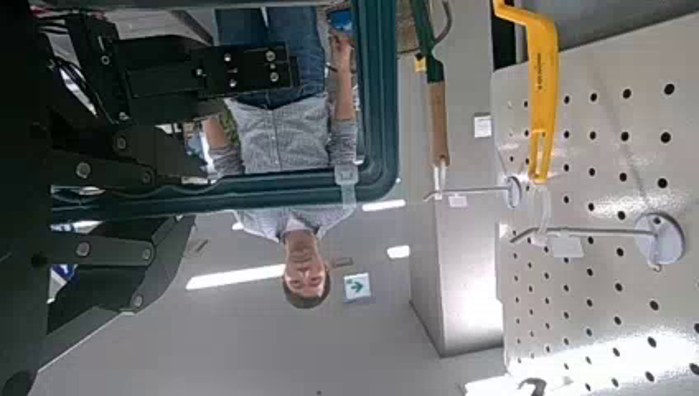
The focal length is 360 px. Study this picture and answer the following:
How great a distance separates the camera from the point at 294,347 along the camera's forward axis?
9.578 ft

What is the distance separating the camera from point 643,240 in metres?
0.24

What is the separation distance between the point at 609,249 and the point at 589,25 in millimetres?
190

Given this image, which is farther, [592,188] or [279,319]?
[279,319]

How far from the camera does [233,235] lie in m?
3.96

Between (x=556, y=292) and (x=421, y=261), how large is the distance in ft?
8.16

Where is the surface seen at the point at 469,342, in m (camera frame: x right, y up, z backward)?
(0.838, -1.003, -2.546)

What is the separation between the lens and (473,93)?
199.2cm

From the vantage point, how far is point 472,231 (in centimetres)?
229.7

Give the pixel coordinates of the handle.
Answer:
(248,188)

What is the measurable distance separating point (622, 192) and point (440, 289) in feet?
7.43

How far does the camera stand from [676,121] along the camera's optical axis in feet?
0.70

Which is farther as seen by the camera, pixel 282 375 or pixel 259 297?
pixel 259 297

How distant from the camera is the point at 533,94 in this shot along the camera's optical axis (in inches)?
8.43

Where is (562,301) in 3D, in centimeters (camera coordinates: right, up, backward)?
(20.5, -9.6, -34.6)

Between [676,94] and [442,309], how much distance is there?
2401 millimetres

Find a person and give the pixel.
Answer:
(297, 132)

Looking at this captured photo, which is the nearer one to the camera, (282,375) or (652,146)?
(652,146)

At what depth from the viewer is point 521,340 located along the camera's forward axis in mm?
437
